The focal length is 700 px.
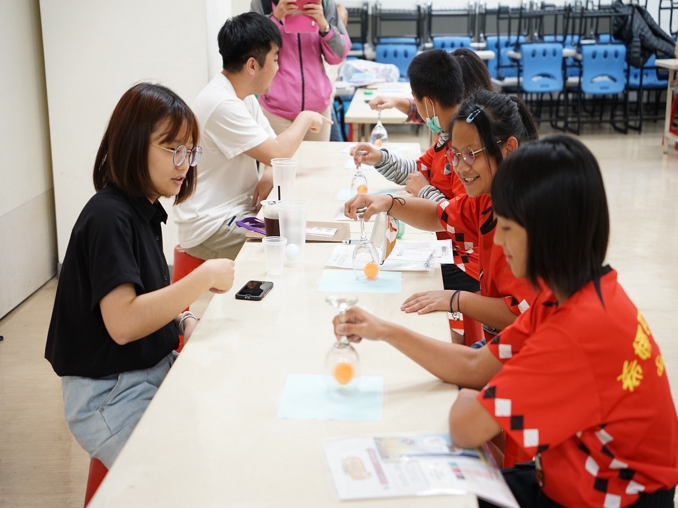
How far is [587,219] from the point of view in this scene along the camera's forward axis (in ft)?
3.88

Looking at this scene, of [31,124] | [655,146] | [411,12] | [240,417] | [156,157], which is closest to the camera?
[240,417]

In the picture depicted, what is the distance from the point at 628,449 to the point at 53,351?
131 centimetres

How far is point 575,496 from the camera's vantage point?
125cm

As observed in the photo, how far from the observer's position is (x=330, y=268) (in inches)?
83.4

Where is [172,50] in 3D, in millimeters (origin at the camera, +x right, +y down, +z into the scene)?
(-904, -1111, 3783)

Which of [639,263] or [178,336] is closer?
[178,336]

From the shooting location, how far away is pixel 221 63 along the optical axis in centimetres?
412

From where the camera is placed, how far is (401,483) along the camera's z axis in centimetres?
111

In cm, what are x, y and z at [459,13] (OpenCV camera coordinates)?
(167, -334, 964)

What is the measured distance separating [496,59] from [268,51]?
651 cm

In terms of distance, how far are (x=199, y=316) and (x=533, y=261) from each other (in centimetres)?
266

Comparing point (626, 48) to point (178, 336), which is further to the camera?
point (626, 48)

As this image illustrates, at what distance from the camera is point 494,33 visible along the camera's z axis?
9680 mm

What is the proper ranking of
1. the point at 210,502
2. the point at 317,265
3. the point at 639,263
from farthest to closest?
1. the point at 639,263
2. the point at 317,265
3. the point at 210,502

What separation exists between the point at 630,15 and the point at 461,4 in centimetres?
224

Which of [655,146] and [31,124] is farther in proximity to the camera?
[655,146]

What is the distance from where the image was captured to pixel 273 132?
135 inches

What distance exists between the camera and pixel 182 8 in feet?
12.2

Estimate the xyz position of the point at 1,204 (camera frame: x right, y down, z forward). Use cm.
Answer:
(-171, -25, 352)

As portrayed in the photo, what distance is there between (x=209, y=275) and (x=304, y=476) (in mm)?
710

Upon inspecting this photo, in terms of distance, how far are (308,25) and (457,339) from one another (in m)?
2.32

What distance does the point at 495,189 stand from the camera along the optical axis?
4.20ft
